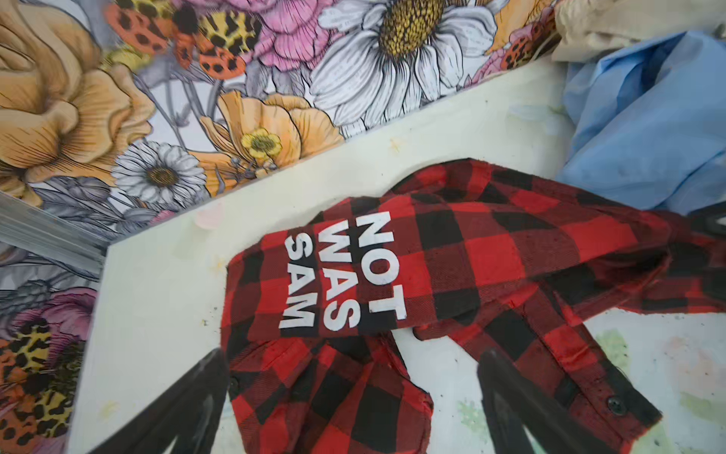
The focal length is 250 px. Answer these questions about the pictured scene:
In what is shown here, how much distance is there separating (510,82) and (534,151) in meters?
0.150

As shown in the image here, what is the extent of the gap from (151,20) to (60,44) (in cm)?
9.5

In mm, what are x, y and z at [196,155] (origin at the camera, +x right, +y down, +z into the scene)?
(-270, -109, 402)

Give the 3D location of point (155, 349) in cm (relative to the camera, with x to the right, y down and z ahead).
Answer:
(-27.7, 15.3, 33.5)

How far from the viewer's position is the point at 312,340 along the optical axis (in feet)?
0.948

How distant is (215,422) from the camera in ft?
0.281

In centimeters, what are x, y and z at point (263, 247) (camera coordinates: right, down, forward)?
(-12.3, 2.3, 31.0)

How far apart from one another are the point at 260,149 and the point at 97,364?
0.363 metres

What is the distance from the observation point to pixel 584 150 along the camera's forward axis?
300 millimetres

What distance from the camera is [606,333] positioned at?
27.1 centimetres

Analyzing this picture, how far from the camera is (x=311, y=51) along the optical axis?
34.5 cm

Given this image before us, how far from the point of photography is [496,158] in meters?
0.383

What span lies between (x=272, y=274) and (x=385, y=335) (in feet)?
0.478

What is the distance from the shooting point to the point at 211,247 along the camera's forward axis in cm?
39.7

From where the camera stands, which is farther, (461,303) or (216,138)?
(216,138)

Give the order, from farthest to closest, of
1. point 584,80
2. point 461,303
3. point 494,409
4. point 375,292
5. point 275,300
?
point 584,80
point 275,300
point 375,292
point 461,303
point 494,409

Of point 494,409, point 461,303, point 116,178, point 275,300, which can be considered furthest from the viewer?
point 116,178

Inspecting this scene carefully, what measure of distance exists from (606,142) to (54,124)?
657 mm

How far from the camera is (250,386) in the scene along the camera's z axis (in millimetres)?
261

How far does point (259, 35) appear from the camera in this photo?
0.311 metres

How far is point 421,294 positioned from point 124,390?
1.269 ft

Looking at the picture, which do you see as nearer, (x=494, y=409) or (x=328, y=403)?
(x=494, y=409)

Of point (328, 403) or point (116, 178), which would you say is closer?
point (328, 403)
